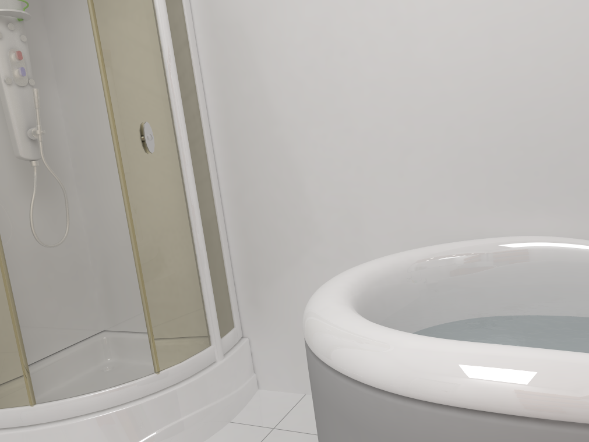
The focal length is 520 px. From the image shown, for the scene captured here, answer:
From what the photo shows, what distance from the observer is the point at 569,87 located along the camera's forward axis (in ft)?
5.03

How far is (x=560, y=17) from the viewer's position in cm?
151

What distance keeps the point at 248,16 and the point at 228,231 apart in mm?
865

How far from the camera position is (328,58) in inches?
73.2

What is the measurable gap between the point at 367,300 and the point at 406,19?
3.17 ft

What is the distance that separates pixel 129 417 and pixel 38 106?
1.28 metres

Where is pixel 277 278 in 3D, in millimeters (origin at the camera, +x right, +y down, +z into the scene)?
(-70, 235, 2127)

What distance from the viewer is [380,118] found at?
5.95 ft

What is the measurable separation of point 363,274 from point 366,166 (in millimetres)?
574

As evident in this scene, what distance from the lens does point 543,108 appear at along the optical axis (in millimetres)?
1575

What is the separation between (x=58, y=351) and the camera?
8.02 ft

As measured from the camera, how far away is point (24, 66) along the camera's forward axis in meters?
2.14

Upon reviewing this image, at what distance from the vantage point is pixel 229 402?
2.03 m

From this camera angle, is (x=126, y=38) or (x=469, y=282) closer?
(x=469, y=282)

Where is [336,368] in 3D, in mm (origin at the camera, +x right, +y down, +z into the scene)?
(78, 275, 965)

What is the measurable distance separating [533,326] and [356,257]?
0.68 metres

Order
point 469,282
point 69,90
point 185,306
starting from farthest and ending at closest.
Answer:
point 69,90 > point 185,306 > point 469,282

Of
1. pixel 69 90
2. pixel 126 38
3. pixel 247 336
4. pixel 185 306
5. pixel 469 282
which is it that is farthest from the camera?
pixel 69 90

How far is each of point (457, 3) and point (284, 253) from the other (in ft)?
3.58

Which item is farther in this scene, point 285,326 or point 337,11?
point 285,326

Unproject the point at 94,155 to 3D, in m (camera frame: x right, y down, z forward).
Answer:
(-0.96, -0.31, 2.47)

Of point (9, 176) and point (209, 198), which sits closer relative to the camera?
point (209, 198)

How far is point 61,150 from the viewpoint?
8.20 ft
